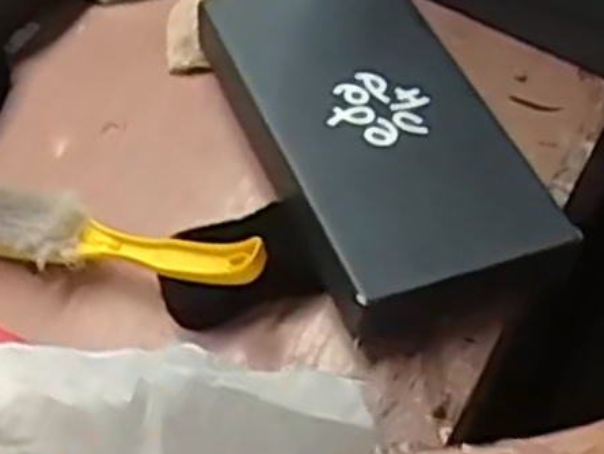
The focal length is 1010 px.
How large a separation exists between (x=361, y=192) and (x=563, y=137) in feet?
0.611

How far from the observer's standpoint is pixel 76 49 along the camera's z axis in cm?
79.8

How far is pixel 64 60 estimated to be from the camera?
789 mm

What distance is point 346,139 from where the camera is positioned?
26.89 inches

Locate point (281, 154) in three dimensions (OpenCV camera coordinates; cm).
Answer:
(-1.3, -4.8, 67.1)

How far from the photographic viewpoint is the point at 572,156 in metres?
0.736

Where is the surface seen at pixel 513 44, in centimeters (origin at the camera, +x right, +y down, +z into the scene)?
(16.9, -14.5, 80.6)

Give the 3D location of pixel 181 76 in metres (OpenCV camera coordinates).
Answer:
(-0.092, -0.115, 0.788)

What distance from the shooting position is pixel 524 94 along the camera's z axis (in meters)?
0.769

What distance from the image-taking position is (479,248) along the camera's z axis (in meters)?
0.629

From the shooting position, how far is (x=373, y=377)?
0.633 metres

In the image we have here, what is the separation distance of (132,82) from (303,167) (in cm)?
19.6

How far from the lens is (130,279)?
26.99 inches

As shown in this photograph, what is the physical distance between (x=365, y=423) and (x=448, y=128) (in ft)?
0.841

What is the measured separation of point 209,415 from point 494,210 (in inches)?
9.80

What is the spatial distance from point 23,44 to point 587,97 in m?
0.445

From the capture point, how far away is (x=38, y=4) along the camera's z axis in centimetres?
81.9

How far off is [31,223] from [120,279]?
0.070 meters
